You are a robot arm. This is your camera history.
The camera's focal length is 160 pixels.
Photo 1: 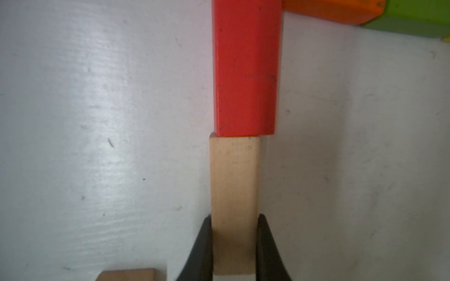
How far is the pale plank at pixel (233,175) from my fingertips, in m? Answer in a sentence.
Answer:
The gap is 0.039 meters.
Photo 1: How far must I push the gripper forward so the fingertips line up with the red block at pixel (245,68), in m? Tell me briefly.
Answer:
Something like 0.009 meters.
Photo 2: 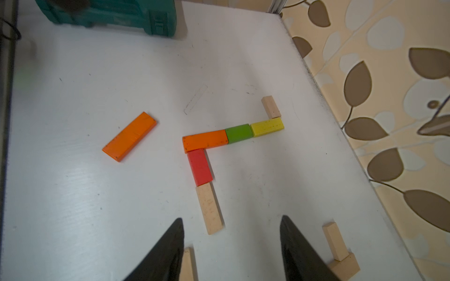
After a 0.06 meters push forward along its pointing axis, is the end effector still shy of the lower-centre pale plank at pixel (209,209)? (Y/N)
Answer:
Y.
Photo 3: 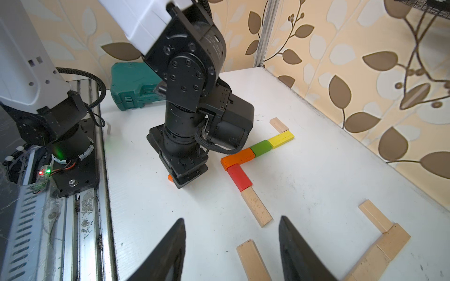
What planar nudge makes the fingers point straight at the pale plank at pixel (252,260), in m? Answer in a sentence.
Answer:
Shift it 0.040 meters right and 0.207 meters down.
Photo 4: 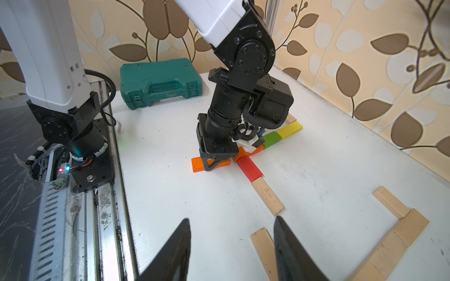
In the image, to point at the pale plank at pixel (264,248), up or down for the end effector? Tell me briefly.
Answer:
Down, in the image.
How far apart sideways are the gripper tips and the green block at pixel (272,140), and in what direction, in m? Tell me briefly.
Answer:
Estimate: 0.119 meters right.
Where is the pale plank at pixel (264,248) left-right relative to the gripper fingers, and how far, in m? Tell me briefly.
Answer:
Estimate: 0.061 meters right.
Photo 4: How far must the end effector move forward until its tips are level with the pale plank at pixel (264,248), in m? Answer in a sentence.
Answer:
The pale plank at pixel (264,248) is 0.102 meters ahead.
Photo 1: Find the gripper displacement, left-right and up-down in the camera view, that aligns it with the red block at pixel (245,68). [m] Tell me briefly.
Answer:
0.007 meters right and 0.083 meters up, then it's aligned.
